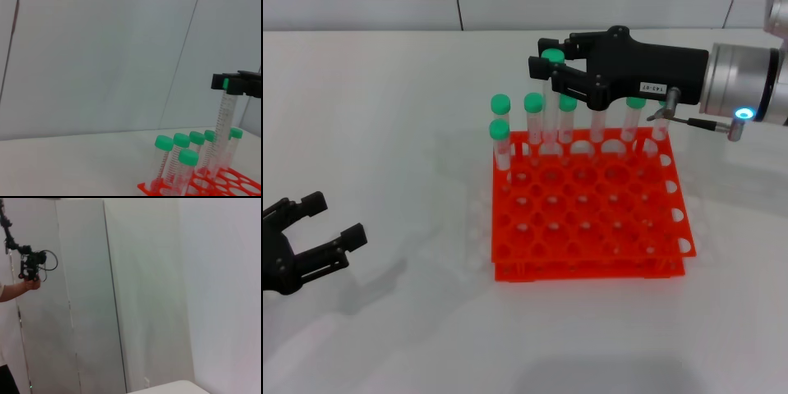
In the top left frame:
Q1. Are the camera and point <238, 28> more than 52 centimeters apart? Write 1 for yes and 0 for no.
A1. 1

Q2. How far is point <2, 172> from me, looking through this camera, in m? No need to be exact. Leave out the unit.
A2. 0.44

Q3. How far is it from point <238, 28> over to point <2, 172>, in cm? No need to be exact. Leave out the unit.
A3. 65

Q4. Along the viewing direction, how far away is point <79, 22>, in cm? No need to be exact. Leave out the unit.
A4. 55

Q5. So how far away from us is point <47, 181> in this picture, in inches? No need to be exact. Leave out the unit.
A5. 18

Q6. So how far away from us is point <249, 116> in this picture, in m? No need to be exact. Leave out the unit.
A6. 1.00

